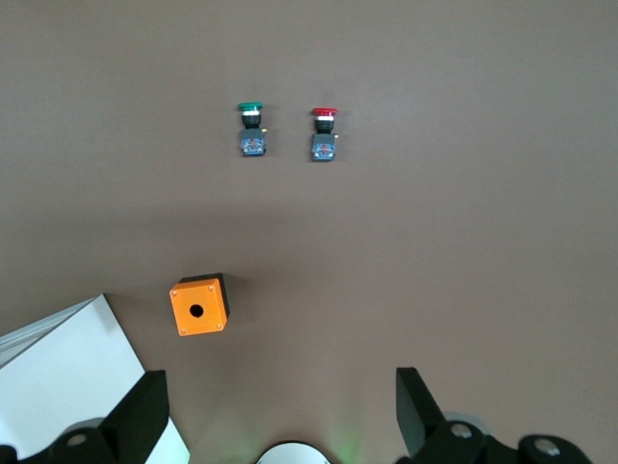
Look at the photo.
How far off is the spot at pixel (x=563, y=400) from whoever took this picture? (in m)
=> 0.719 m
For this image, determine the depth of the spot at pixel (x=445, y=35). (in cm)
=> 58.5 cm
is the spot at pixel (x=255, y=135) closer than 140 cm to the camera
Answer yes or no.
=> Yes
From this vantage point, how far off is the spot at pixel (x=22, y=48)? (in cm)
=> 58.5 cm
